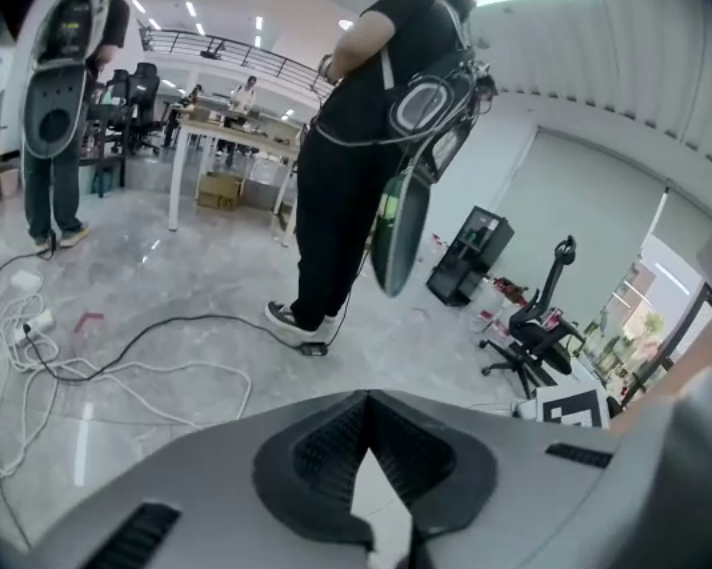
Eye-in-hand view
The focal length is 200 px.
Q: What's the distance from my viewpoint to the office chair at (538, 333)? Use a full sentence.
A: The camera depth at the office chair at (538, 333) is 108.5 cm.
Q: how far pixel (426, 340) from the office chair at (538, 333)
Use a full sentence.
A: distance from pixel (426, 340) to the office chair at (538, 333) is roughly 82.5 cm
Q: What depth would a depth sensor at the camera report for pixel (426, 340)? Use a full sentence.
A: The range from the camera to pixel (426, 340) is 134.2 cm.
